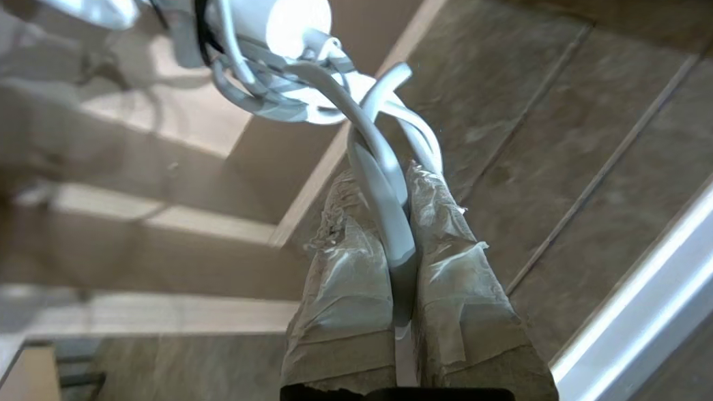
Point 568,388 is farther from the camera than the small white hair dryer at 258,5 by 16.5 centimeters.
The distance from the camera to point 696,67 is 32.4 centimeters.
The camera's distance to point 577,21 comes out to 39.0 centimeters.
Point 521,176 sits 39.0 centimeters from the camera.
The vector from the small white hair dryer at 258,5 to point 568,388 has a length of 37.6 centimeters.
From where the picture was taken, point 193,217 is about 34.1 centimeters away.
From the lens, point 550,333 is about 34.7 centimeters away.
